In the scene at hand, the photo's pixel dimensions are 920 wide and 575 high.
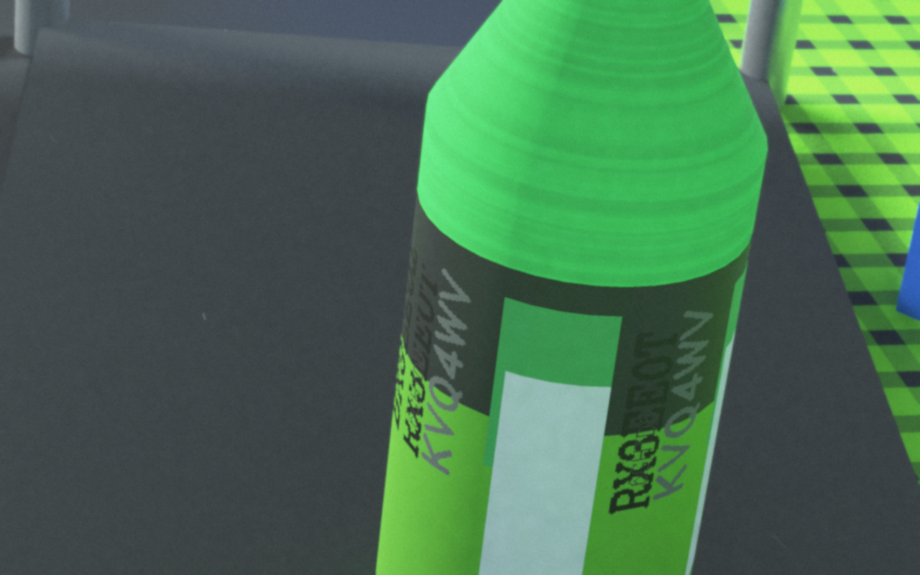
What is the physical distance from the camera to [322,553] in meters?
0.574

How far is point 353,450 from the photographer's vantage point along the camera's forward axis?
0.612 metres

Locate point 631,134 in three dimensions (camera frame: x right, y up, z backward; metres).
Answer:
(0.031, 0.028, -0.464)

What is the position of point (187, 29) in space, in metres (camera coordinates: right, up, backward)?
(-0.088, 0.083, -0.819)

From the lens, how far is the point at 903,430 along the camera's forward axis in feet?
2.197

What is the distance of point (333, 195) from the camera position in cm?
72.8

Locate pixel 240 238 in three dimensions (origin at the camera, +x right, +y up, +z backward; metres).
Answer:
(-0.061, 0.014, -0.700)

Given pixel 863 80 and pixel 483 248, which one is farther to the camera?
pixel 863 80

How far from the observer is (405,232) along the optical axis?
28.06 inches

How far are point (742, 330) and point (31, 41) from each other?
0.867ft

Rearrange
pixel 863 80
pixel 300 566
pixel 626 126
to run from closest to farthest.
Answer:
1. pixel 626 126
2. pixel 300 566
3. pixel 863 80

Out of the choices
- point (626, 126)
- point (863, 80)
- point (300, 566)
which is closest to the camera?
point (626, 126)

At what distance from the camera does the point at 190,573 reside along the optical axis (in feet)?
1.844

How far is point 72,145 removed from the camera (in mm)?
738

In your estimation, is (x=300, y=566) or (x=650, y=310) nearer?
(x=650, y=310)

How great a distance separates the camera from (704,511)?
1.985ft

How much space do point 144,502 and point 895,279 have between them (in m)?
0.261

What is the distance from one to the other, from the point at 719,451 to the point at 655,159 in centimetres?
17.8

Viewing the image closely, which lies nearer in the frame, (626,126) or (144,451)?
(626,126)

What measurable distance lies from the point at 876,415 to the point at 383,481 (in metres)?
0.136

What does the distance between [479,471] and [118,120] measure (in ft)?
0.958

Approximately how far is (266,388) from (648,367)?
0.171m

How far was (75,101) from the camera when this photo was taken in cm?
76.4
